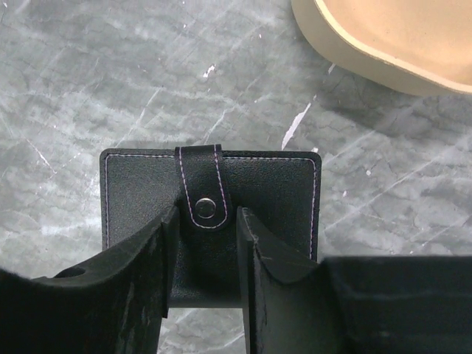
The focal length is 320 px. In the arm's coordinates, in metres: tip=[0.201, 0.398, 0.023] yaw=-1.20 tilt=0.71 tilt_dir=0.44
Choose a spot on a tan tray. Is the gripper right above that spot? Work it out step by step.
Tan tray: at (431, 47)
Going straight down, the gripper lands at: (208, 212)
Error right in the picture ~ 0.100 m
Error up in the picture ~ 0.075 m
Picture right, in the arm's axes = (cos(yaw), sin(yaw)) = (cos(-1.20), sin(-1.20)) = (0.362, -0.932)
Picture up, in the arm's axes = (-sin(yaw), cos(yaw)) = (0.932, 0.362)
Move = error right * picture right + error up * picture up = 0.100 * (0.362, -0.932) + 0.075 * (0.932, 0.362) = (0.106, -0.066) m
Target = tip + move = (0.201, 0.398) + (0.106, -0.066) = (0.307, 0.332) m
Length of the move = sqrt(0.106**2 + (-0.066)**2) = 0.125 m
Lined up (within 0.02 m)? 0.125 >= 0.02, so no
